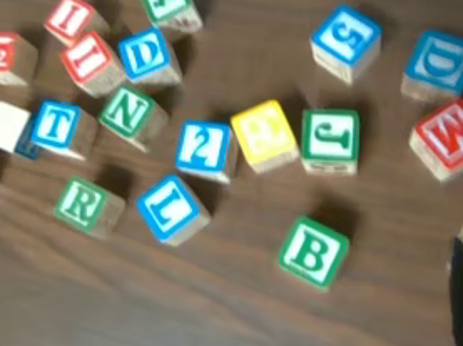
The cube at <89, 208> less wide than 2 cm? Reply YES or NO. NO
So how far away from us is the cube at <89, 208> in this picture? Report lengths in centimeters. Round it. 34 cm
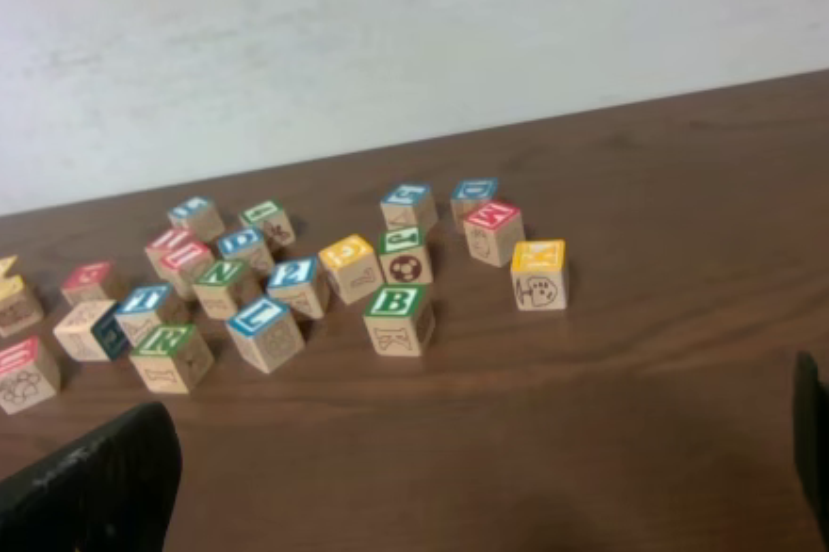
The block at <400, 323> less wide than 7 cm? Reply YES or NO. YES
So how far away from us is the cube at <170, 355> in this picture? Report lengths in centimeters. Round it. 36 cm
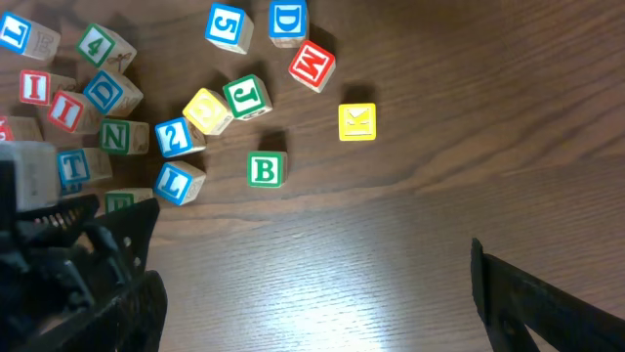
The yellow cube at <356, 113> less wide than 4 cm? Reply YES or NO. YES
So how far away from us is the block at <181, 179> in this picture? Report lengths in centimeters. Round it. 29 cm
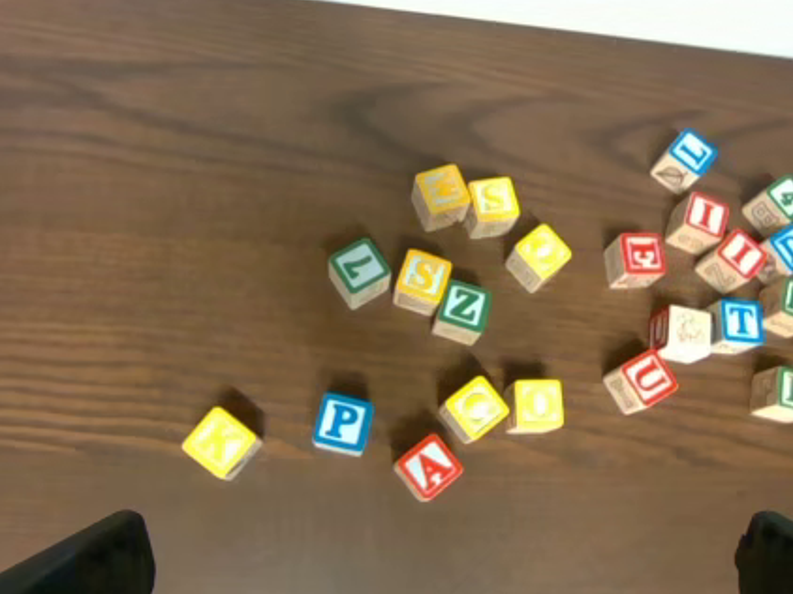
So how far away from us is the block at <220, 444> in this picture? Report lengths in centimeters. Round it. 34 cm
